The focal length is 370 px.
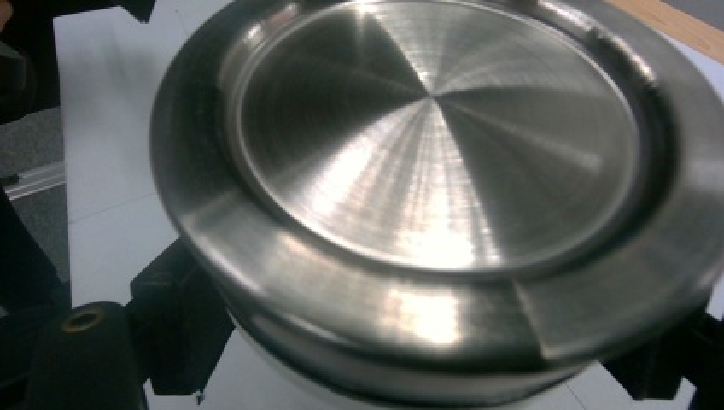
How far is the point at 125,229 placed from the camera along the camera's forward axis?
0.712 feet

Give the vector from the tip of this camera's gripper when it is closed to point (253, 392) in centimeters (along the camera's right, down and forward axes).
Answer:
(-5.8, 7.9, 5.6)

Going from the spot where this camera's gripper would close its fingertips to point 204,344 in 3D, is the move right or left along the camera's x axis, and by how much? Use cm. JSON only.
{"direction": "left", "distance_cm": 4.3}

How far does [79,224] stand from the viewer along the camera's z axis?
219mm

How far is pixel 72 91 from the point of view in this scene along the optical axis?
0.29 m

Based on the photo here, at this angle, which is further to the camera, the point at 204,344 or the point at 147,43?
the point at 147,43

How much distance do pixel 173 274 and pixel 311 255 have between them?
0.03 m

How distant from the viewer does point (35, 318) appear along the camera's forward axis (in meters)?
0.23

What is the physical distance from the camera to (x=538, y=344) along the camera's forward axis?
0.179 feet

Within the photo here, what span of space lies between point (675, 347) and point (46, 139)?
1555mm

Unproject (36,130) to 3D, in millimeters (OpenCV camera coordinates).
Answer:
(-1057, -240, 1200)

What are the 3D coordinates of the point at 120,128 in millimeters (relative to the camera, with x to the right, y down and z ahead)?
(-173, -54, 265)

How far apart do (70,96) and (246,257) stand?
316 millimetres

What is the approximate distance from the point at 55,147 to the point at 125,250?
127.8 cm

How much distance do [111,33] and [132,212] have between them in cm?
21.2

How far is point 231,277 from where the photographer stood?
2.34 inches

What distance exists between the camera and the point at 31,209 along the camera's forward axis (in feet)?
3.37

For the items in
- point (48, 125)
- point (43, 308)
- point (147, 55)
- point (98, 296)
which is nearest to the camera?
point (98, 296)

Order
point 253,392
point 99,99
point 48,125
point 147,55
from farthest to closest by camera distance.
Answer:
point 48,125 > point 147,55 > point 99,99 > point 253,392

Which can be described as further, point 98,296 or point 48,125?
point 48,125

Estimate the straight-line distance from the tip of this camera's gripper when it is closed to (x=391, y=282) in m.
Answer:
0.05

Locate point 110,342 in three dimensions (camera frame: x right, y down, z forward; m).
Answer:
(-0.042, 0.023, 0.061)

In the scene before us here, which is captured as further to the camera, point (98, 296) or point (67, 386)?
point (98, 296)

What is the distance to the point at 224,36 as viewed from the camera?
0.10m

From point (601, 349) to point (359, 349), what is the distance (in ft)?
0.12

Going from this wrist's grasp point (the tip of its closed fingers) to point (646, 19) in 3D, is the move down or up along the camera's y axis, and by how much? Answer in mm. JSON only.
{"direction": "up", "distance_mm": 194}

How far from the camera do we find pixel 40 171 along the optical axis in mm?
1103
